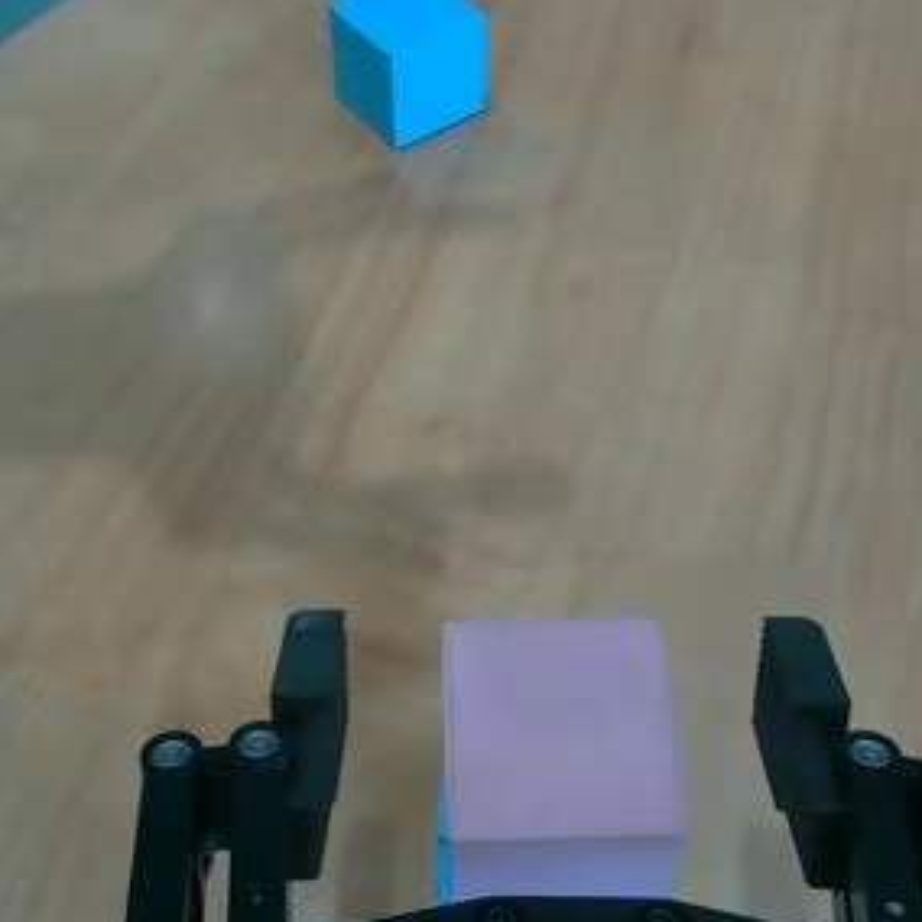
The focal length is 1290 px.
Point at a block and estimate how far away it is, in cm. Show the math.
Pixel: (410, 34)
Edge pixels: (336, 84), (488, 27)
Apparent span = √((488 - 336)² + (84 - 27)²) = 162 px
Real span ≈ 4.4 cm
Distance from the camera = focal length · real span / apparent span = 1290 · 4.4 / 162 = 35.0 cm
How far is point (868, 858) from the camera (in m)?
0.13
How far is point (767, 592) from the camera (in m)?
0.25
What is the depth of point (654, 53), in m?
0.38
